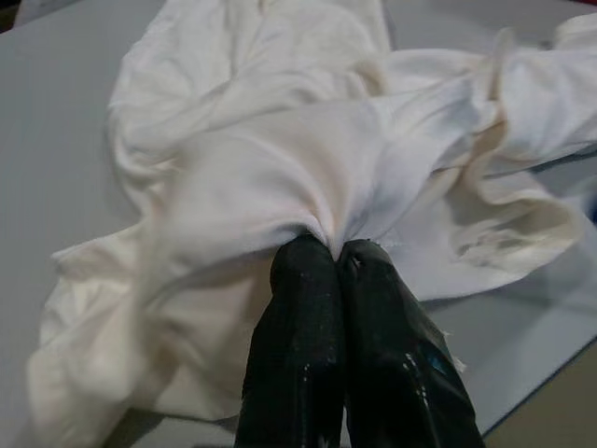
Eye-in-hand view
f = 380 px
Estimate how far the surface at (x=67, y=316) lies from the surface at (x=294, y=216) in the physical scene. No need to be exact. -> 158 millimetres
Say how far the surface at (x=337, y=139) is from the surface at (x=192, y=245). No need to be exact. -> 54 millimetres
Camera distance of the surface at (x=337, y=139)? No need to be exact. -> 116 millimetres
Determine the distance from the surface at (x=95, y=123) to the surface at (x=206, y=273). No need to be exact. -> 297 millimetres
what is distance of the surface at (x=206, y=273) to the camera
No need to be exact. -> 104 millimetres
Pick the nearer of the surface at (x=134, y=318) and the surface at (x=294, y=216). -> the surface at (x=294, y=216)
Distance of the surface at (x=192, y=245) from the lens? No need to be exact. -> 103 millimetres
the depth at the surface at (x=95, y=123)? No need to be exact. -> 332 millimetres
